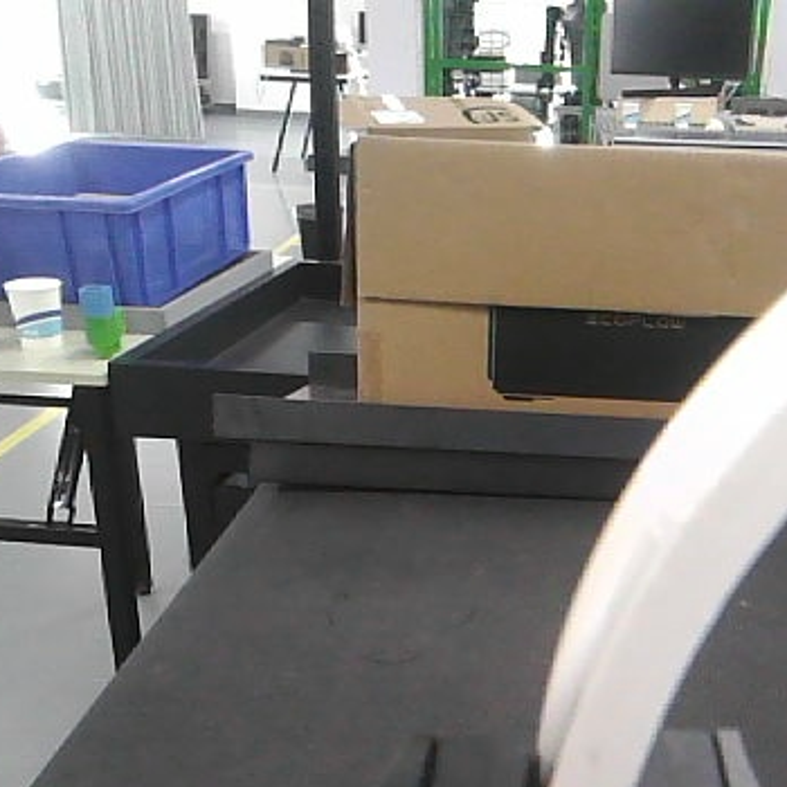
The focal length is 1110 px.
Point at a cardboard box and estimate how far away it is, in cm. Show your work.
Position in the image: (540, 279)
Edge pixels: (635, 415), (643, 150)
Apparent span = √((643 - 635)² + (415 - 150)²) = 265 px
Physical span ≈ 21.6 cm
Distance = focal length · physical span / apparent span = 1110 · 21.6 / 265 = 90.5 cm
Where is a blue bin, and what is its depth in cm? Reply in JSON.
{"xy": [145, 219], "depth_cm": 151.1}
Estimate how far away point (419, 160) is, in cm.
88.9
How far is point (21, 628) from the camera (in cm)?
216.0
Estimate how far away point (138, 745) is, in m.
0.63
